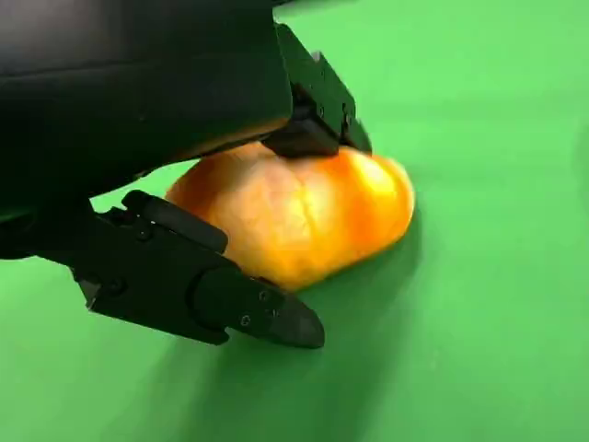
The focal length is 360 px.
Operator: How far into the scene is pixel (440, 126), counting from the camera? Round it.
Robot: 21 cm
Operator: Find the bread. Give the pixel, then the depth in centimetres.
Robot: (305, 212), 13 cm
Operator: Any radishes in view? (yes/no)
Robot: no
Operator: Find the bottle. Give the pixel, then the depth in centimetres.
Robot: I can't spot any bottle.
